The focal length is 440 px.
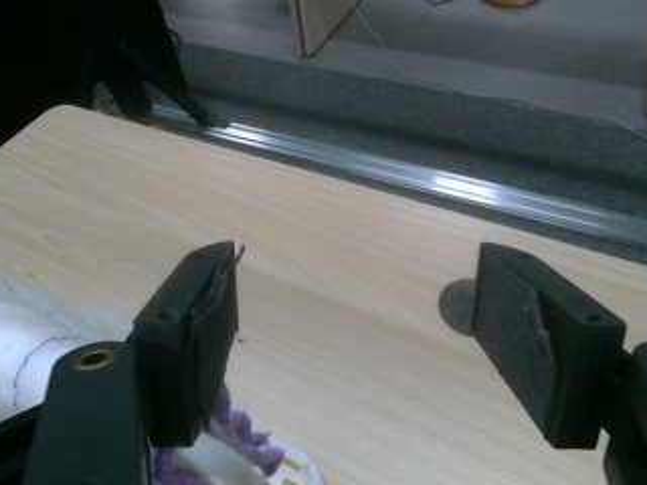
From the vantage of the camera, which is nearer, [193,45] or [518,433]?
[518,433]

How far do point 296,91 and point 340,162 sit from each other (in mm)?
403

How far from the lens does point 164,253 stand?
0.39 meters

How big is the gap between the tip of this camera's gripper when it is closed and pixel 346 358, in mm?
218

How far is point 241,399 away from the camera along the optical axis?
0.30 meters

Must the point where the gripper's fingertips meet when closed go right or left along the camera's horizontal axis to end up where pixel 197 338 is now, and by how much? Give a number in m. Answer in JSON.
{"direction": "left", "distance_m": 0.027}

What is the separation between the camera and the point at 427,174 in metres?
1.25

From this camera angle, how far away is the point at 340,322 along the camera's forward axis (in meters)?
0.33

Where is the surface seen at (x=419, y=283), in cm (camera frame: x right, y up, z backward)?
(7.5, -3.3, -34.6)

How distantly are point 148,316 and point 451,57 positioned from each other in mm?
1729

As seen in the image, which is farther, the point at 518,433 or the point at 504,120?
the point at 504,120

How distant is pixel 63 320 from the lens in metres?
0.36

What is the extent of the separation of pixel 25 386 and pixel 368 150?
1293 millimetres

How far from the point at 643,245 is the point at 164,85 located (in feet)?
4.55

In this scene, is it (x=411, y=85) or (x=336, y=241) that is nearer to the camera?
(x=336, y=241)

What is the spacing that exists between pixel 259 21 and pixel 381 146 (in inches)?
36.84

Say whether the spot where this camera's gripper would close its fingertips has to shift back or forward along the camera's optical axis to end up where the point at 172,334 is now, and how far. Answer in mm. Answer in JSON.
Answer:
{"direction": "back", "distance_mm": 47}

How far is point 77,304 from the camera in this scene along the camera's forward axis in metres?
0.37

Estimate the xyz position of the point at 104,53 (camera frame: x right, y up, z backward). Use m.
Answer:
(-0.678, 0.584, -1.335)

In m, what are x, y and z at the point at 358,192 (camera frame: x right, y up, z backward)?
(0.033, 0.046, -0.411)

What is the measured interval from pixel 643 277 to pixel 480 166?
98.7 cm

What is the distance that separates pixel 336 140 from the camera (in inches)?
54.72

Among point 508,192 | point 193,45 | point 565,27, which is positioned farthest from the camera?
point 193,45

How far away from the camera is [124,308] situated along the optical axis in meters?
0.36

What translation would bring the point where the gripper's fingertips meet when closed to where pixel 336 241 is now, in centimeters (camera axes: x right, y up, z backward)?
(0.5, 0.7, -26.7)

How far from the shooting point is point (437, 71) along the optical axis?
1541 mm

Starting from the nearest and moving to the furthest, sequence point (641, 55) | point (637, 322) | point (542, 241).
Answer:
1. point (637, 322)
2. point (542, 241)
3. point (641, 55)
